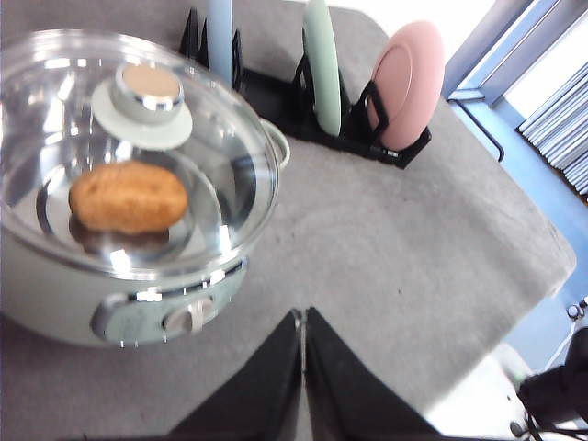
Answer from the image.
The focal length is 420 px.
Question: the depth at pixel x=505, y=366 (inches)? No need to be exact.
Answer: 23 in from the camera.

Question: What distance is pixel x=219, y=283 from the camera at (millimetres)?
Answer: Its depth is about 316 mm.

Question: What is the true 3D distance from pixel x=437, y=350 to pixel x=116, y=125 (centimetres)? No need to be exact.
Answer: Somewhere around 46 cm.

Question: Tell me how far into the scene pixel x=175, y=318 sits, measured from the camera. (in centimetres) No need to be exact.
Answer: About 30 cm from the camera.

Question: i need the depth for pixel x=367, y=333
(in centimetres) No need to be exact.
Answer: About 51 cm.

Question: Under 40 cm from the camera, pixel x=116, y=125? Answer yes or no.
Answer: Yes.

